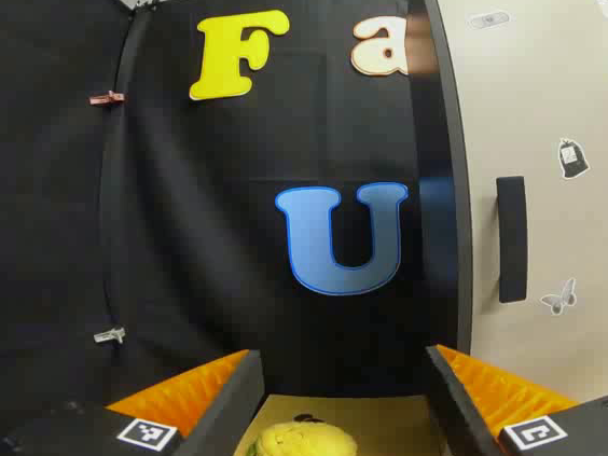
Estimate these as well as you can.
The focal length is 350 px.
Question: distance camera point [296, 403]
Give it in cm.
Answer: Roughly 79 centimetres

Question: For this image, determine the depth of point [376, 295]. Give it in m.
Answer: Roughly 0.80 metres

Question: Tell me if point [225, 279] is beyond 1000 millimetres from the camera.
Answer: No

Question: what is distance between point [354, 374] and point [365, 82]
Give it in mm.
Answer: Roughly 854 millimetres

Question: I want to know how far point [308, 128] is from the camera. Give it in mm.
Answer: Roughly 800 millimetres

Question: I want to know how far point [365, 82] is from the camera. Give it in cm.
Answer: Roughly 79 centimetres

